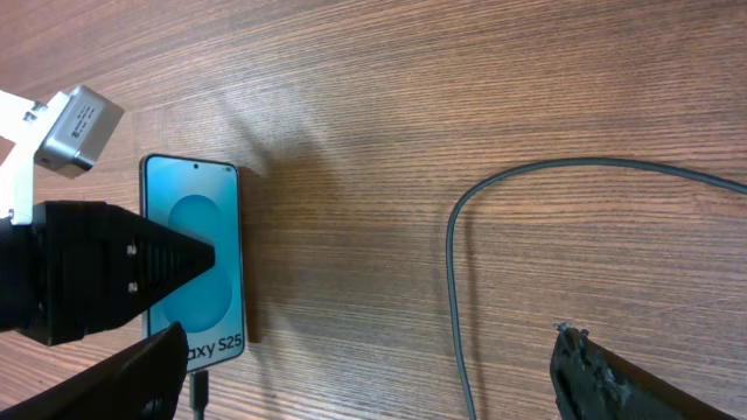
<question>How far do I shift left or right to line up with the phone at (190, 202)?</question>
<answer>12 cm left or so.</answer>
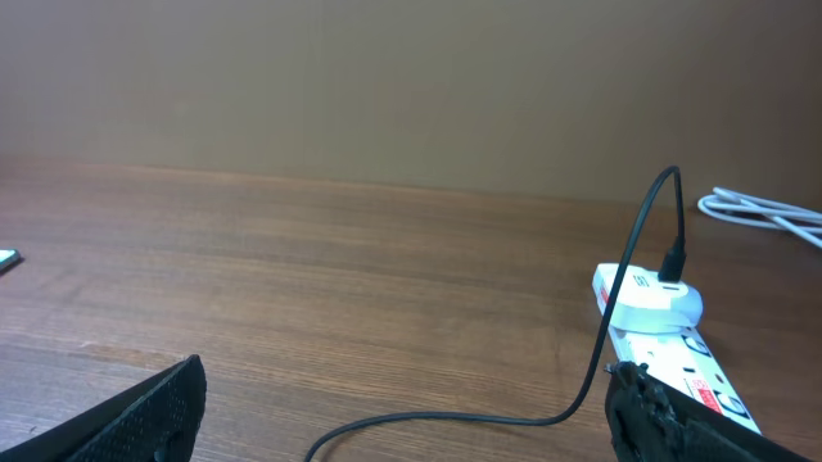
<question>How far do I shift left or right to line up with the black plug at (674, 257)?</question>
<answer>20 cm right or so.</answer>
